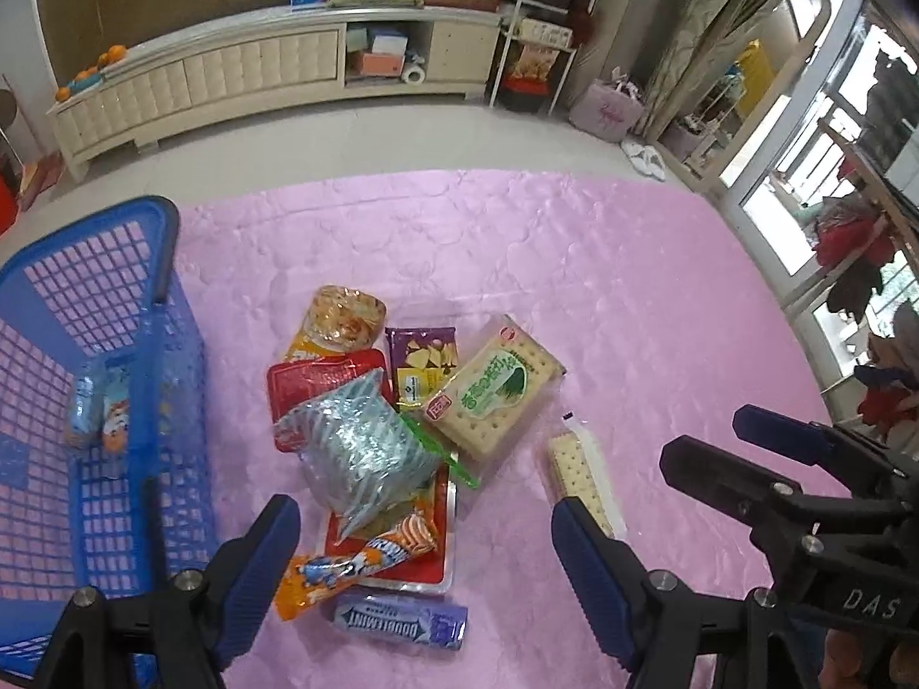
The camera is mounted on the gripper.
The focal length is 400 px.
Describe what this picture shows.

A robot gripper is held over a pile of packaged snacks, with a blue plastic basket on the left and a room with a low cream cabinet behind.

how wide would u say the large green-labelled cracker packet seen at (492, 389) is
[m] Answer in JSON.

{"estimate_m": 0.053}

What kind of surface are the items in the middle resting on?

They are resting on a pink surface that looks like quilted fabric.

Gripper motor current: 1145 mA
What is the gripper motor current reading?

The gripper motor current is 1145 mA.

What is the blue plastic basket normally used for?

Holding and carrying things

